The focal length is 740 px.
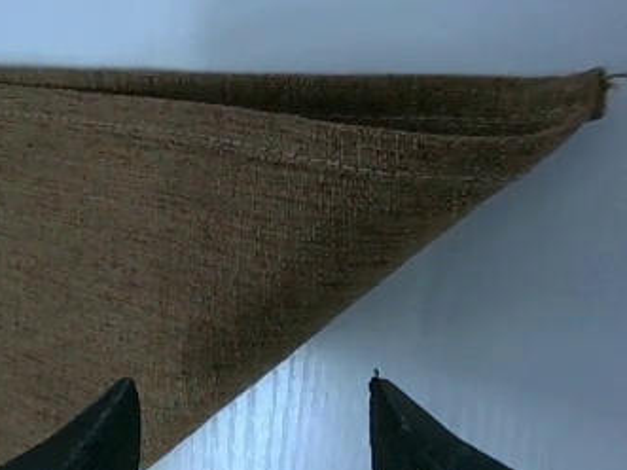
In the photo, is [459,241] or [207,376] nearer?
[459,241]

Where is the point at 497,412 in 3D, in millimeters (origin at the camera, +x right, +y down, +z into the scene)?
(39, 38, 160)

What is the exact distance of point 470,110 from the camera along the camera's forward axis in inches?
5.80

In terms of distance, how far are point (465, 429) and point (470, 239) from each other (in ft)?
0.14

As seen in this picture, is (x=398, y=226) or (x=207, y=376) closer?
(x=398, y=226)

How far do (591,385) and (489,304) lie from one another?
0.03 m

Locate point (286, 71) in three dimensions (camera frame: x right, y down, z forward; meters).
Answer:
(-0.006, -0.034, 0.159)

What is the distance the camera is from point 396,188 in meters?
0.15

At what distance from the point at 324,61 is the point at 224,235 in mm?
44

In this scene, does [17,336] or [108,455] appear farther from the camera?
[17,336]

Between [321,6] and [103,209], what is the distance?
70mm

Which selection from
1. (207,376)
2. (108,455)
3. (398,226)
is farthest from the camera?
(207,376)

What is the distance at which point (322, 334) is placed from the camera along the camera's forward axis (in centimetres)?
16.9

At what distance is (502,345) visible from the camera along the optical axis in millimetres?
157

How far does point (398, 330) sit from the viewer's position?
16.3 centimetres

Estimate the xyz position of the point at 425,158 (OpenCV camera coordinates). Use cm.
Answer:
(2.2, -1.5, 14.9)

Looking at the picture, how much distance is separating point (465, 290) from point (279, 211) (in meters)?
0.04

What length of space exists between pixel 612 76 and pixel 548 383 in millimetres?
62

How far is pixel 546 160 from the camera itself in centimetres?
14.6

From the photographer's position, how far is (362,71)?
0.15 m

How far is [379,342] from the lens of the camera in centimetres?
16.5

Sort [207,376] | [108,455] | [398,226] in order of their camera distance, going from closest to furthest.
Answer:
[108,455], [398,226], [207,376]

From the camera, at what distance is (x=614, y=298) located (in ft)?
0.49
